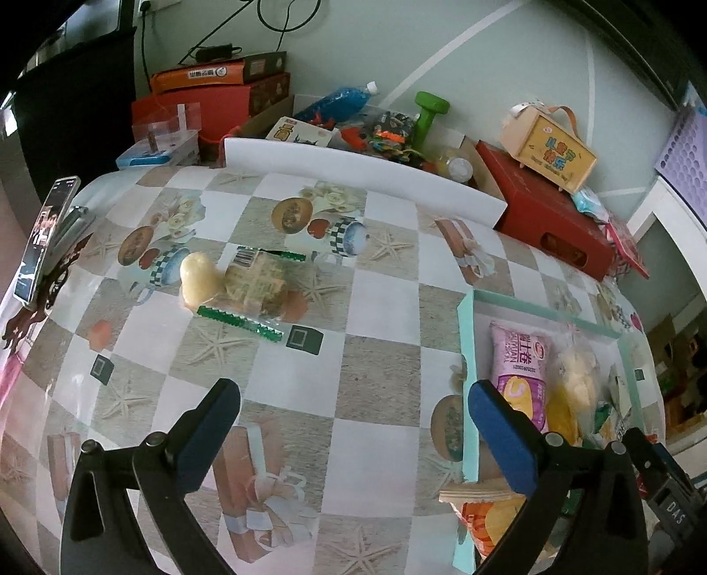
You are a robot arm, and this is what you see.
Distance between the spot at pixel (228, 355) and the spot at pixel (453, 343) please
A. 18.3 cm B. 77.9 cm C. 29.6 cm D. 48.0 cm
A
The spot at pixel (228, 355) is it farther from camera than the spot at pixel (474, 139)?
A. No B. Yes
A
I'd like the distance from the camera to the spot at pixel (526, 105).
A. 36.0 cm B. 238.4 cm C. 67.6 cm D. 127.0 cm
A
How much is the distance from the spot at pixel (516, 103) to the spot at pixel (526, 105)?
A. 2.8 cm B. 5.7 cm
B
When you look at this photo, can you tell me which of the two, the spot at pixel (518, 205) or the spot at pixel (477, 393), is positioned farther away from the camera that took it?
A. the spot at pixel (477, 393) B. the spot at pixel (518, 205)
B
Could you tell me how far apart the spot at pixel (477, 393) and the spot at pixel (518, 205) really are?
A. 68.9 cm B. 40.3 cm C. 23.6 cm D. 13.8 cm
B
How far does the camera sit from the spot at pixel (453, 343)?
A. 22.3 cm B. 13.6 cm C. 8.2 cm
A
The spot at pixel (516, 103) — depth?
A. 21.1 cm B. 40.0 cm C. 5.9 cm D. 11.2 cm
B
